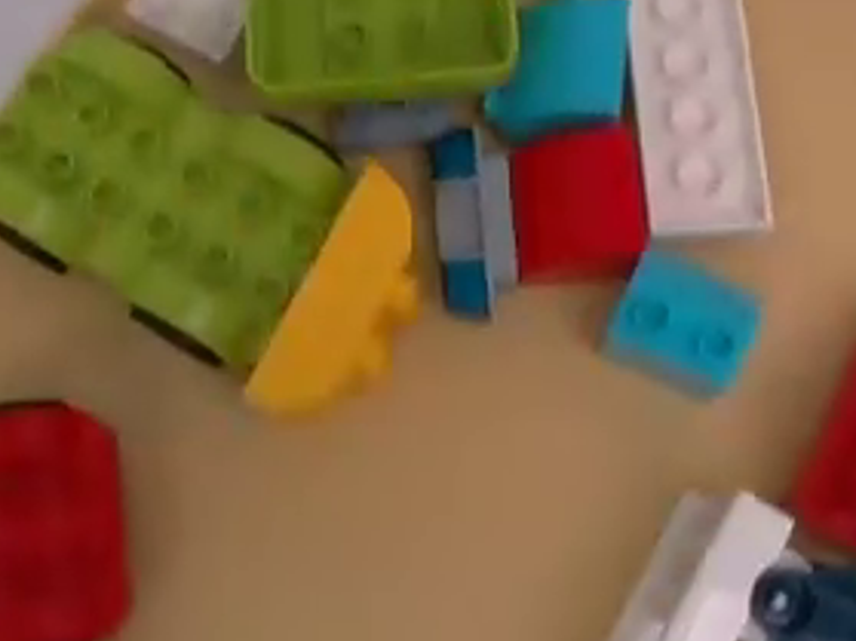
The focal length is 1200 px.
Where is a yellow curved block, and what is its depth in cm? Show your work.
Pixel: (360, 289)
Edge pixels: (297, 412), (407, 203)
Size in pixels = √((407 − 297)² + (412 − 203)²) = 236 px
Actual size ≈ 5.6 cm
Distance from the camera = focal length × actual size ÷ size in pixels = 1200 × 5.6 ÷ 236 = 28.5 cm
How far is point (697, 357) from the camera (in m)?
0.281
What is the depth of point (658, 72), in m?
0.317
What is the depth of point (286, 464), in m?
0.307
